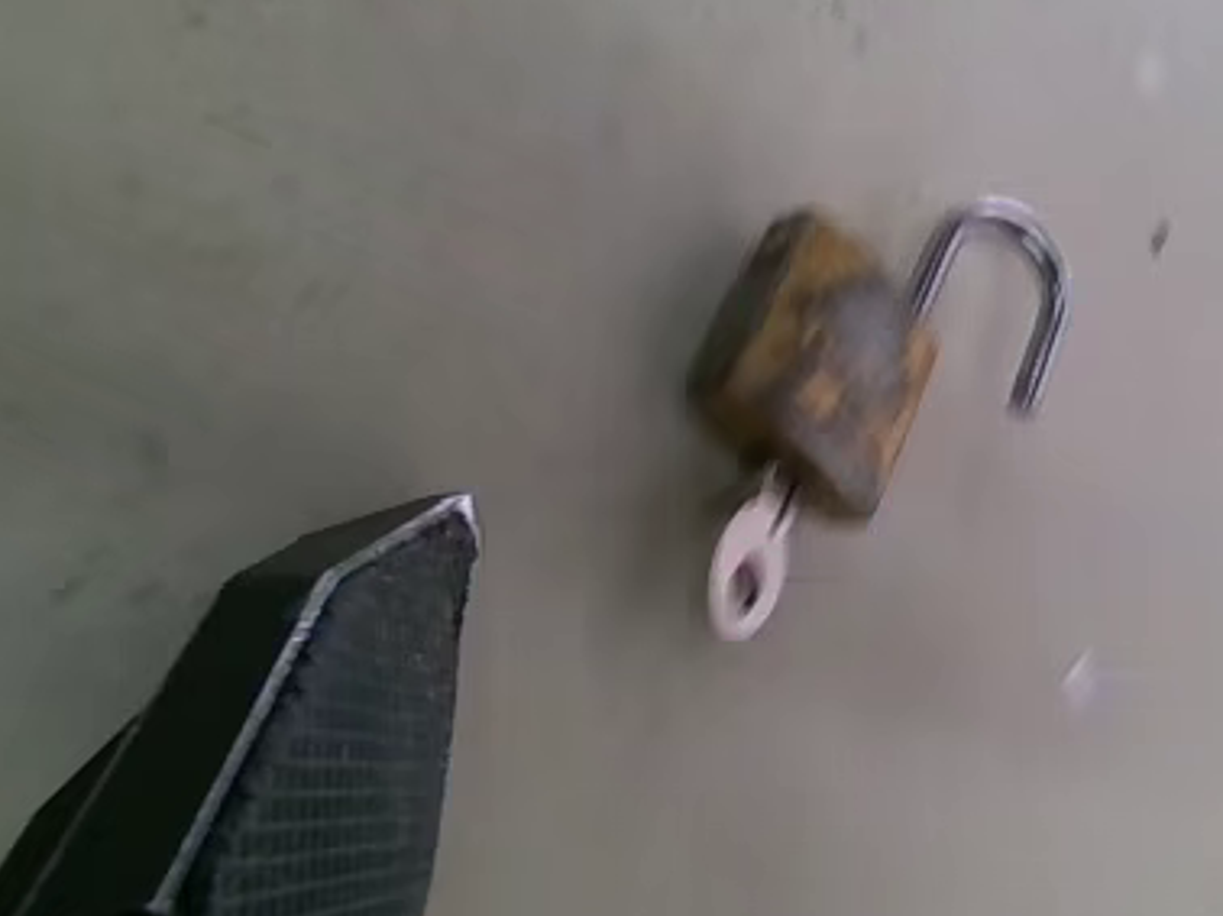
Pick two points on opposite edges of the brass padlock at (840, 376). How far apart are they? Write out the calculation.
Real size ~ 2.4 cm
Endpoints: (748, 261), (899, 451)
Size in the image = sqrt((899 - 748)**2 + (451 - 261)**2) = 243 px
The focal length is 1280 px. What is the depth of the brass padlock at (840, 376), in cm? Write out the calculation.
Depth = focal length * real size / size in the image = 1280 * 2.4 / 243 = 12.6 cm
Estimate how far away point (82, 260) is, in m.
0.09
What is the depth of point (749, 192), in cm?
13.5
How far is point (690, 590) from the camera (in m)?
0.12
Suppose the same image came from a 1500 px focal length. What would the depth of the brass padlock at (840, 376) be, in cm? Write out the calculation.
Depth = focal length * real size / size in the image = 1500 * 2.4 / 243 = 14.8 cm
